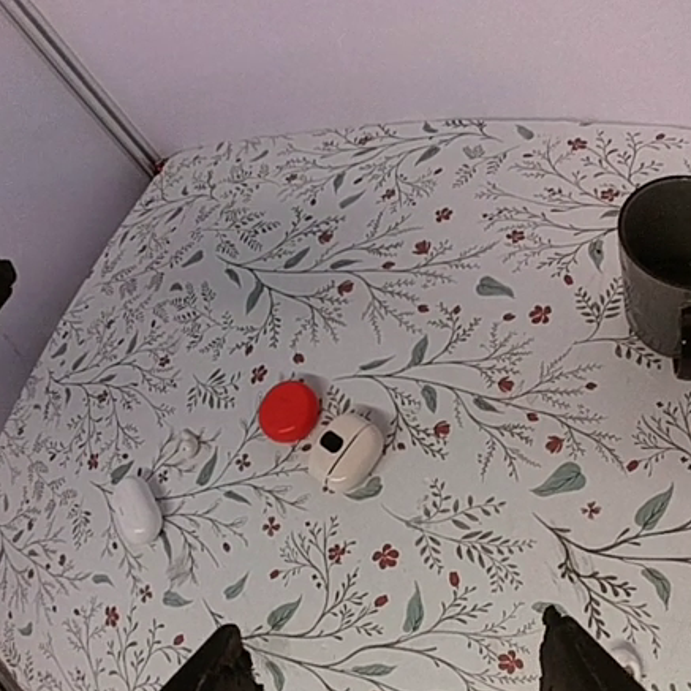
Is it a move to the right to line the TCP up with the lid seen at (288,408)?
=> no
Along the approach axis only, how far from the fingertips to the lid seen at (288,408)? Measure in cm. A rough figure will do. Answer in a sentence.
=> Depth-wise, along the approach, the lid seen at (288,408) lies in front of the fingers by 29 cm.
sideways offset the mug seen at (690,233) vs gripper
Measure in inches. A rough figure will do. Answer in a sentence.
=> Taken left-right from the claw, the mug seen at (690,233) is located 8 in right.
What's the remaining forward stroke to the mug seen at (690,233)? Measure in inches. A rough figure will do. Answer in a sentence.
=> Moving straight along its axis, the tool tip reaches the level of the mug seen at (690,233) after 10 in.
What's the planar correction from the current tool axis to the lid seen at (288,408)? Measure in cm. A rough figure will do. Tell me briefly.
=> Move the gripper 7 cm left and 11 cm down.
